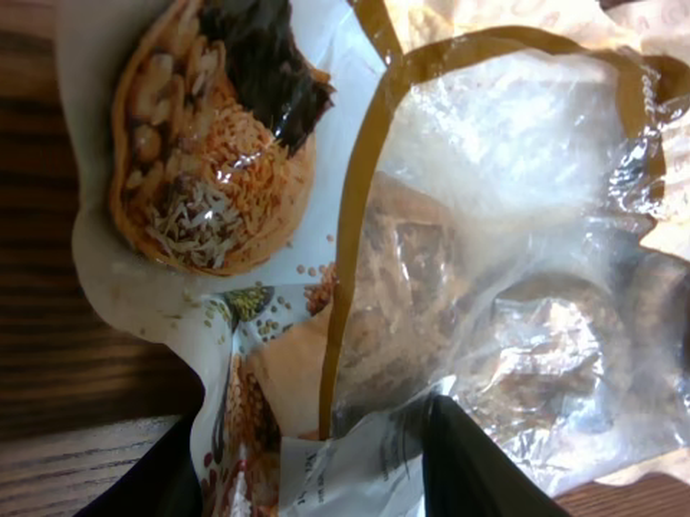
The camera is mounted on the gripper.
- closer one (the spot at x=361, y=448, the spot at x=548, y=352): The spot at x=361, y=448.
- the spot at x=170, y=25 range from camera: 7.8 cm.
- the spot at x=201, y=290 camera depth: 9.1 cm.
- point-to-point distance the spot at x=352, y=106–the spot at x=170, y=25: 3.7 cm.
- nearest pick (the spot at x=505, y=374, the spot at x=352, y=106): The spot at x=352, y=106.
